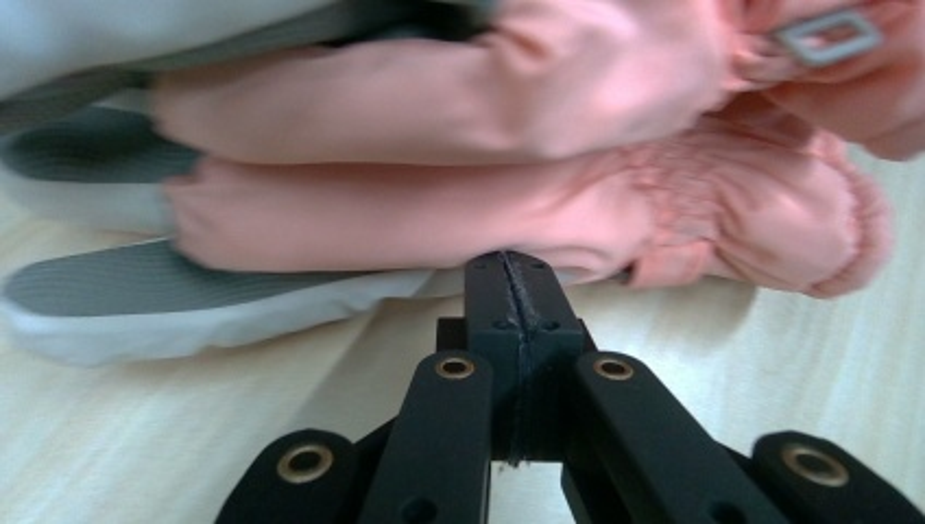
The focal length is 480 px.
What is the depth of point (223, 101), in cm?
7.2
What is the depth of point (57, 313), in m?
0.096
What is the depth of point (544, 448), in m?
0.079
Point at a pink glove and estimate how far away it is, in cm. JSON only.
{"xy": [734, 201], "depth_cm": 12.0}
